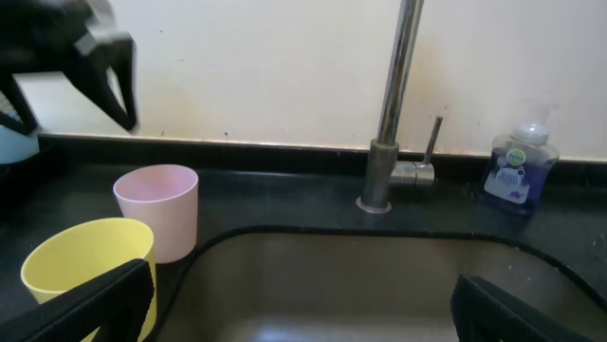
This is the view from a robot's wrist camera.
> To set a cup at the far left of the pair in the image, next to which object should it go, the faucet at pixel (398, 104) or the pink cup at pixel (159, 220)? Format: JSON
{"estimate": "the pink cup"}
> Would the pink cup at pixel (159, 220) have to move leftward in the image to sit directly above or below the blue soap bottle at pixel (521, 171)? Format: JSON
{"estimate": "no"}
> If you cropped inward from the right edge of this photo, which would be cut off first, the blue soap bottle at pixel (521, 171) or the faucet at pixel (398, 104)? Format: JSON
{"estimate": "the blue soap bottle"}
